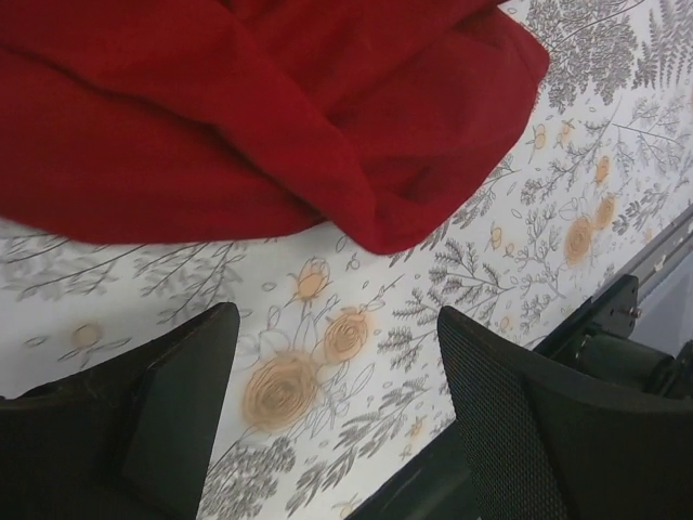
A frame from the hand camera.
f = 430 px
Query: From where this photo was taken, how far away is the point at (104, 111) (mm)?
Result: 118 mm
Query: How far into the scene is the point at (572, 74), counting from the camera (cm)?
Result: 26.7 cm
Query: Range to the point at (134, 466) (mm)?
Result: 78 mm
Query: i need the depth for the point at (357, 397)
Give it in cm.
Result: 22.9 cm
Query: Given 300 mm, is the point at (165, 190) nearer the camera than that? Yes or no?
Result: yes
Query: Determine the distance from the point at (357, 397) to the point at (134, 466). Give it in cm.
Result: 16.2 cm
